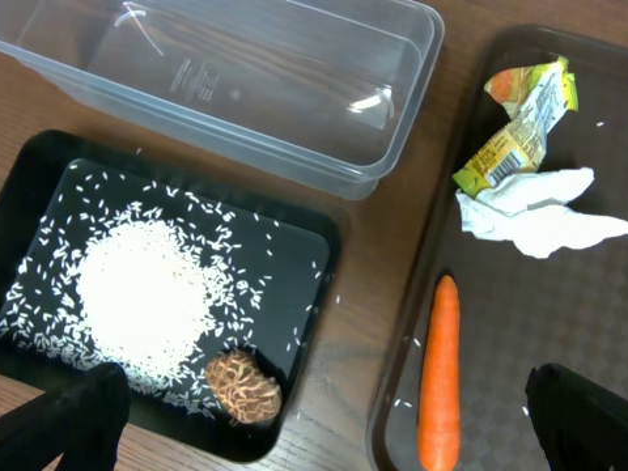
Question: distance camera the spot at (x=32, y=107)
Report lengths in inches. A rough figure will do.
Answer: ~16 inches

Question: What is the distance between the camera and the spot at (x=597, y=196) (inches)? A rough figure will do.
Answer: ~14 inches

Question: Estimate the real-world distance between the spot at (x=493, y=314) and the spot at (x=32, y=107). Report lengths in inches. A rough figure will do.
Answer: ~18 inches

